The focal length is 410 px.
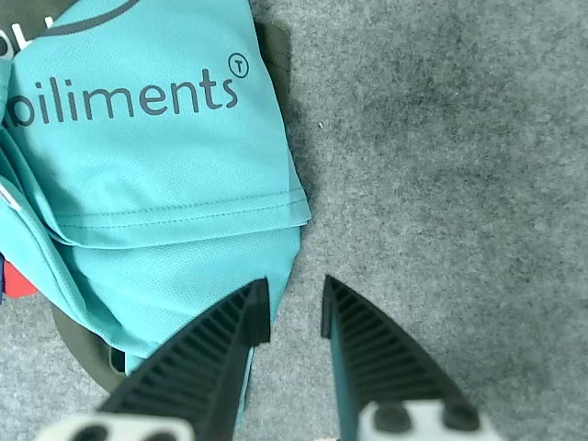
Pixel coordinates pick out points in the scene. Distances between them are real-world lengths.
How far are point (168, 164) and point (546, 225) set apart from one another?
0.208 m

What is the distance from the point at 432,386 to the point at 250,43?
0.174m

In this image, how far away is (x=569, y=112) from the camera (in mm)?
228

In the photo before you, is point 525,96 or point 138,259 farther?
point 525,96

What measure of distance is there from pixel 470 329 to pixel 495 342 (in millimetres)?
16

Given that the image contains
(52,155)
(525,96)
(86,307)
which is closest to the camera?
(52,155)

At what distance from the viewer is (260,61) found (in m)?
0.206

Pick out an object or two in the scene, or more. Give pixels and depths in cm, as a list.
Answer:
- teal shirt [166,156]: 18.9 cm
- dark cloth [87,353]: 24.1 cm

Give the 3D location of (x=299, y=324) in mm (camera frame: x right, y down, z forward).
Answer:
(5, 63, 255)

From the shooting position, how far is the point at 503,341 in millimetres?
248

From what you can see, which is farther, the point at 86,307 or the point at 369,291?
the point at 369,291

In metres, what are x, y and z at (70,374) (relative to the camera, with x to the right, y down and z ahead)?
(-0.146, 0.101, 0.274)

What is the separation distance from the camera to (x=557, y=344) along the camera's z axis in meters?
0.246

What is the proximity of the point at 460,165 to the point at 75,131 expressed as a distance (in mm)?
198

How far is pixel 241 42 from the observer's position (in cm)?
19.7

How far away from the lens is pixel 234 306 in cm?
11.7

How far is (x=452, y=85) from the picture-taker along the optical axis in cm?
23.1

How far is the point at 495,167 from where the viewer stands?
235 mm
